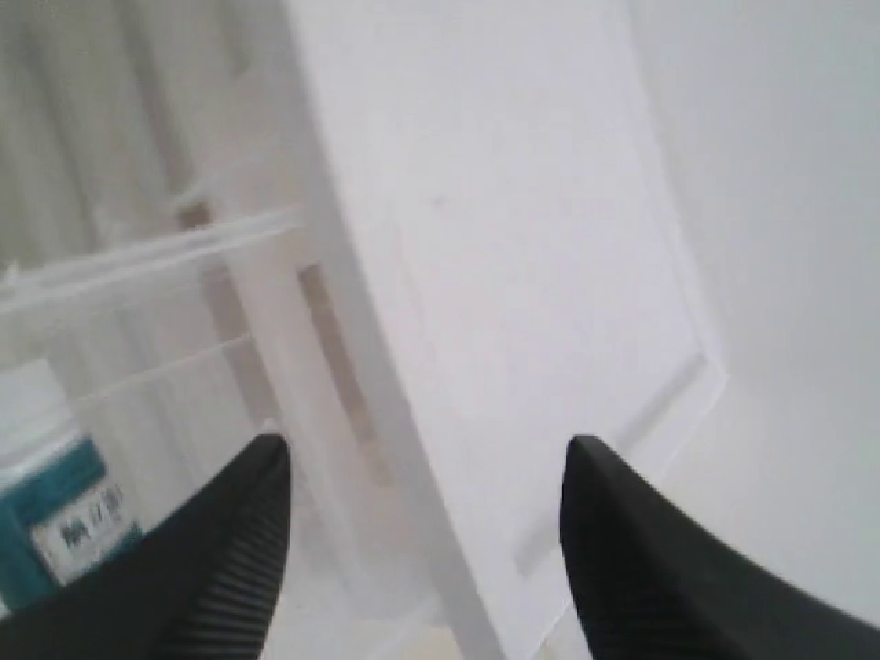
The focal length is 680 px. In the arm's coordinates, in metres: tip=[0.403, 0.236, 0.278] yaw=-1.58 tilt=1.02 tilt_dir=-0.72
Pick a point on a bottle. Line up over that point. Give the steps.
Bottle: at (54, 512)
Going straight down, the gripper lands at: (129, 501)
Error right in the picture ≈ -0.022 m
Error up in the picture ≈ -0.004 m
Picture right, in the arm's axes = (cos(yaw), sin(yaw)) = (cos(-1.58), sin(-1.58)) = (-0.009, -1.000)
Picture up, in the arm's axes = (-sin(yaw), cos(yaw)) = (1.000, -0.009)
Move = error right * picture right + error up * picture up = -0.022 * (-0.009, -1.000) + (-0.004) * (1.000, -0.009) = (-0.004, 0.022) m
Goal = tip + move = (0.403, 0.236) + (-0.004, 0.022) = (0.399, 0.258) m
Distance to move = sqrt((-0.004)^2 + 0.022^2) = 0.022 m
Lined up to begin with (within 0.02 m)? 0.022 >= 0.02, so no
